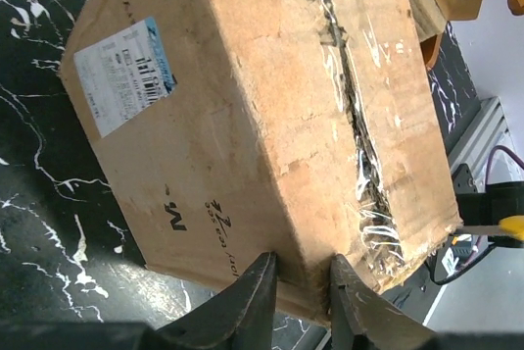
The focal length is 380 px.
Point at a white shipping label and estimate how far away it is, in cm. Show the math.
Location: (124, 74)
Opposite edges: (107, 37), (142, 109)
Size in the image = sqrt((142 - 107)^2 + (109 - 37)^2) = 80 px
Actual size ≈ 3.5 cm
Depth = focal length * actual size / size in the image = 380 * 3.5 / 80 = 16.6 cm
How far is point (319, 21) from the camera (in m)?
0.14
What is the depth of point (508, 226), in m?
0.17
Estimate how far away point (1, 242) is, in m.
0.24
